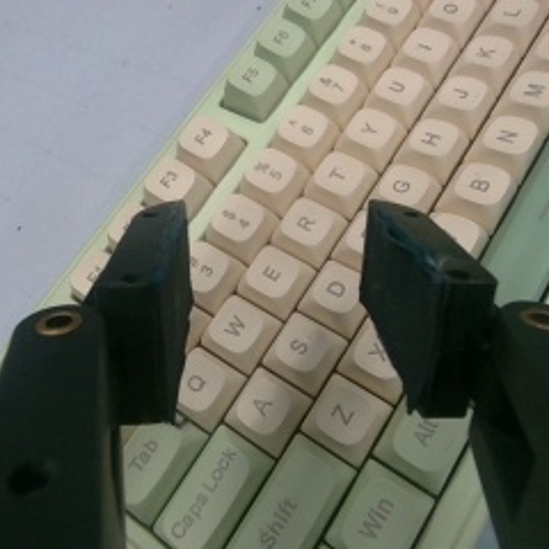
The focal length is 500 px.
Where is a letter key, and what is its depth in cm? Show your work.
Position in the image: (277, 280)
Edges: (250, 265), (299, 295)
Size in the image = sqrt((299 - 250)**2 + (295 - 265)**2) = 57 px
Actual size ~ 1.7 cm
Distance = focal length * actual size / size in the image = 500 * 1.7 / 57 = 14.9 cm
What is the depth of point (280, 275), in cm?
14.4
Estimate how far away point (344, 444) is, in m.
0.12
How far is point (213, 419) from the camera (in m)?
0.13
